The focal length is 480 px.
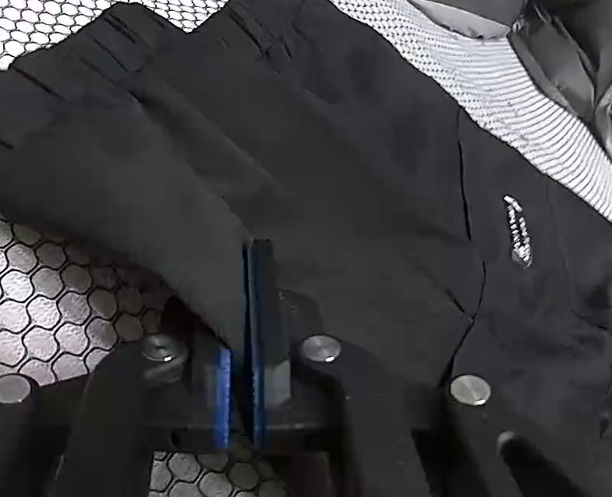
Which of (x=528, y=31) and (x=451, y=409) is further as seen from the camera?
(x=528, y=31)

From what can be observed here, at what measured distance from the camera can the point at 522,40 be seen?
72.9 centimetres

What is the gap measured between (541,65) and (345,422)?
83.3cm

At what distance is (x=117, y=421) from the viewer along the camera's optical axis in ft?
0.217

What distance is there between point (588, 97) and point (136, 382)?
858 millimetres

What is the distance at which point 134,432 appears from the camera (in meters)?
0.065

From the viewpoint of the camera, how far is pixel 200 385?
8.1 centimetres

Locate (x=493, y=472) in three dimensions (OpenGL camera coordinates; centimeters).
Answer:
(2.8, -3.4, -6.2)

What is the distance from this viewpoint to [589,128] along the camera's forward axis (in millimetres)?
754

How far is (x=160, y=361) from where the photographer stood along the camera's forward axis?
8.2cm

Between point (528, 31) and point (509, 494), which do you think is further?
point (528, 31)

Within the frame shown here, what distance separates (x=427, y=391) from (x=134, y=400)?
50mm

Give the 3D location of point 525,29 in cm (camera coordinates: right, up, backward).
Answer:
(40.7, 36.4, -73.2)

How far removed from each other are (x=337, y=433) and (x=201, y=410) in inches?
0.88

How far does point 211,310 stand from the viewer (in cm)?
9.5

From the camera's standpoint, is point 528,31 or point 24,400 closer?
point 24,400

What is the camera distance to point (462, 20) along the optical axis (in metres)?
0.619

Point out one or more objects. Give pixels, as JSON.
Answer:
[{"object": "black fabric pants", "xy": [333, 139]}]
